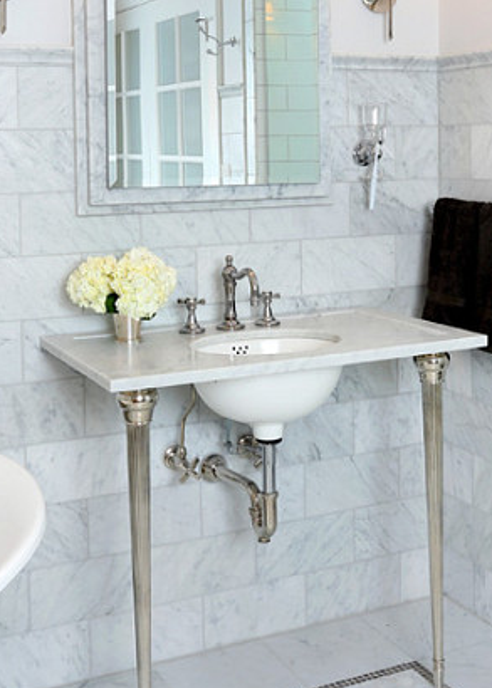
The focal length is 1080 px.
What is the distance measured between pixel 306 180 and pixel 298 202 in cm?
7

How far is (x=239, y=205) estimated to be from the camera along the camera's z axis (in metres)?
2.97

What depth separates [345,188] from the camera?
3106 mm

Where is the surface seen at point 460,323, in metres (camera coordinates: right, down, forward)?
(0.60, -0.06, 3.03)

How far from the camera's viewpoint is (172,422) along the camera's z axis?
9.75 feet

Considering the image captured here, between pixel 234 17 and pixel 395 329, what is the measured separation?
0.93 m

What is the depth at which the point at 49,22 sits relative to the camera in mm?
2679

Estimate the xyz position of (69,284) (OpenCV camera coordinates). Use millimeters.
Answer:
(-440, -151, 2718)

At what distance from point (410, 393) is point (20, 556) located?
5.62 ft

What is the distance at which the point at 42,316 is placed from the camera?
109 inches

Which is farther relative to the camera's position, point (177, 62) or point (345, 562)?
point (345, 562)

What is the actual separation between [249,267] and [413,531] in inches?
39.0

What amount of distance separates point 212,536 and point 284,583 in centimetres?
28

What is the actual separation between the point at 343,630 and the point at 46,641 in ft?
2.79

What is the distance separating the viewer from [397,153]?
3.17 metres

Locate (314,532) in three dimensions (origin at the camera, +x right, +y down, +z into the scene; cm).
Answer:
(20, 54, 320)

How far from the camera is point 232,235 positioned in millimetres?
2974

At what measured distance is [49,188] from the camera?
273 centimetres

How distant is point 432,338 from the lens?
8.72 feet
